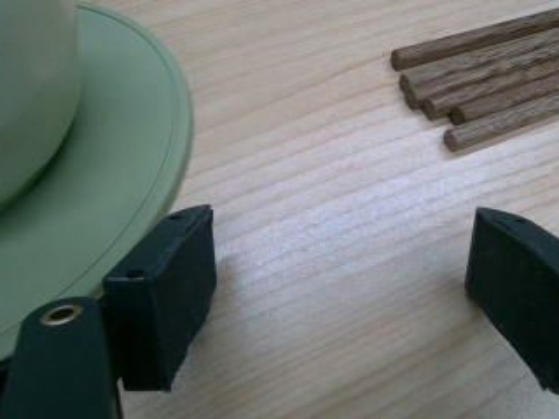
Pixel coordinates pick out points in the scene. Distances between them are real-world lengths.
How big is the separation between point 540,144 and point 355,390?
103mm

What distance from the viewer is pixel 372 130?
0.13 metres

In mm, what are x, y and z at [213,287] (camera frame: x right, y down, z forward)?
(-17, 21, 102)

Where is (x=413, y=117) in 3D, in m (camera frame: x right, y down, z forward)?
(0.048, -0.033, 0.132)

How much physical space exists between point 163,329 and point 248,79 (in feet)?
0.35

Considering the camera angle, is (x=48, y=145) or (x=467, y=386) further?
(x=48, y=145)

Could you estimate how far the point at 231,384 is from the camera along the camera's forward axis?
0.304ft

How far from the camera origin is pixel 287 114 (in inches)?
5.31

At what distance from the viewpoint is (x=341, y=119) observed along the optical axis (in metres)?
0.13

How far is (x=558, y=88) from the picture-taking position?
0.13 meters

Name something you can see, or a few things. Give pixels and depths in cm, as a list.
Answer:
- round green saucer (121, 187): 11.6 cm

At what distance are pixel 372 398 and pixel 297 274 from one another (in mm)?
36

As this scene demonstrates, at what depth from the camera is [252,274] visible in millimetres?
106

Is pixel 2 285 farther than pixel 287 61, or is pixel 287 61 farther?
pixel 287 61

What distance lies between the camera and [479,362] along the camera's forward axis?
0.09m

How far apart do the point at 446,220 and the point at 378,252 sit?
24 millimetres

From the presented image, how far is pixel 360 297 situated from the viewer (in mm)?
101
